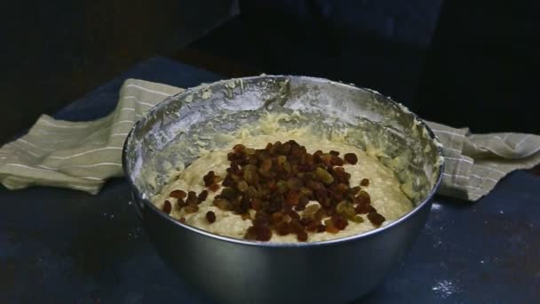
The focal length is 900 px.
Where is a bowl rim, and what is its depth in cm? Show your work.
Pixel: (268, 243)
Edge pixels: (122, 165), (441, 176)
Size in pixels = sqrt((441 - 122)**2 + (176 - 165)**2) = 319 px
Physical size ~ 21.2 cm
Distance from the camera = focal length * physical size / size in pixels = 900 * 21.2 / 319 = 59.8 cm
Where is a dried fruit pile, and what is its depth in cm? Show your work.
Pixel: (284, 192)
Edge pixels: (174, 190), (369, 197)
Size in pixels = sqrt((369 - 174)**2 + (197 - 190)**2) = 195 px
Physical size ~ 15.2 cm
Distance from the camera = focal length * physical size / size in pixels = 900 * 15.2 / 195 = 70.2 cm
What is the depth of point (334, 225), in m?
0.669
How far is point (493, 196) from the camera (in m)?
0.805
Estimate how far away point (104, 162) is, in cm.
81.3
